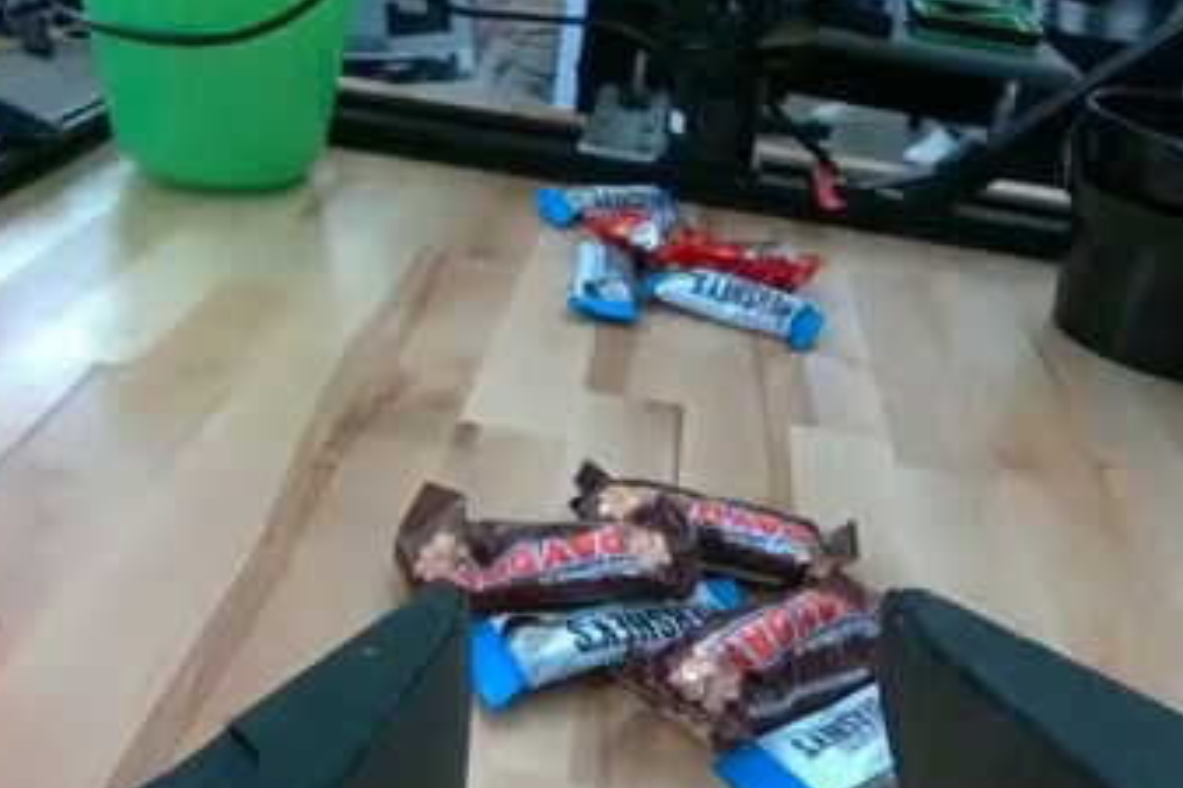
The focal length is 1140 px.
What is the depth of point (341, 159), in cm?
71.0
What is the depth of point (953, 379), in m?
0.55
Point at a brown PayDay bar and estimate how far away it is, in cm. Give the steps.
Position in the image: (764, 667)
Edge pixels: (736, 612), (785, 724)
Size in the image = sqrt((785 - 736)^2 + (724 - 612)^2) = 122 px
Actual size ≈ 3.3 cm
Depth = focal length * actual size / size in the image = 1140 * 3.3 / 122 = 30.8 cm
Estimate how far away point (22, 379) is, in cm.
41.9
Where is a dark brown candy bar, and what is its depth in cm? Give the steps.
Position in the image: (610, 562)
Edge pixels: (396, 542), (699, 570)
Size in the image = sqrt((699 - 396)^2 + (570 - 542)^2) = 304 px
Actual size ≈ 9.3 cm
Depth = focal length * actual size / size in the image = 1140 * 9.3 / 304 = 34.9 cm
